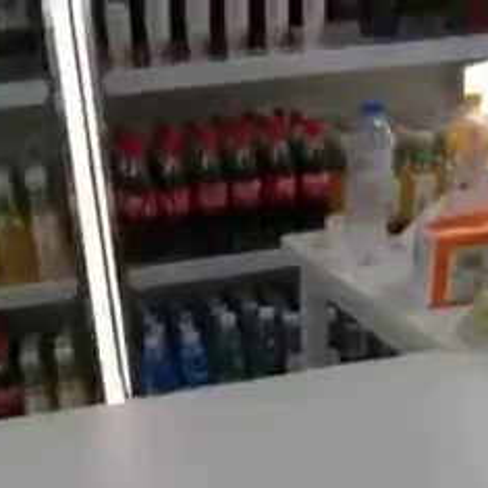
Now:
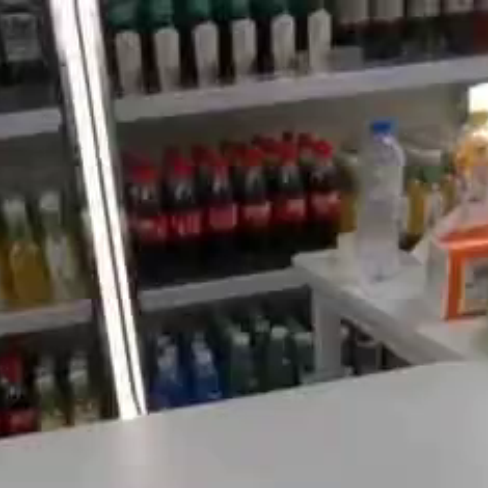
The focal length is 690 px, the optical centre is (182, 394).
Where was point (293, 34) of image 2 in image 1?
[287, 7]
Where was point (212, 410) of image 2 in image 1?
[200, 397]
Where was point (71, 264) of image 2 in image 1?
[57, 240]
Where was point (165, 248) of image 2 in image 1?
[152, 225]
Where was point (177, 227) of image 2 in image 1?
[165, 204]
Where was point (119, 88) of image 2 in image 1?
[108, 60]
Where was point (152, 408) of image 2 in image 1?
[139, 390]
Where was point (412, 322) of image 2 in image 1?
[398, 309]
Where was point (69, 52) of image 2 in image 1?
[57, 21]
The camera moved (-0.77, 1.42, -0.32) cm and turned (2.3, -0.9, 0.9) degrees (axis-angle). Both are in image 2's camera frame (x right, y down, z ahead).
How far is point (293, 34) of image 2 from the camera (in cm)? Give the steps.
In image 1: (287, 7)
Lens distortion: small
Corrected for the turn = (287, 7) rotated by (-2.3, 0.9, -0.9) degrees = (290, 40)
Shift in y = 40 - 34 = 6 px, too small to triangulate
Depth ≈ 129.5 cm
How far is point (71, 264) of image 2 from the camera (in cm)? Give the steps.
In image 1: (57, 240)
Lens distortion: small
Corrected for the turn = (57, 240) rotated by (-2.3, 0.9, -0.9) degrees = (67, 271)
Shift in y = 271 - 264 = 7 px, too small to triangulate
Depth ≈ 133.4 cm
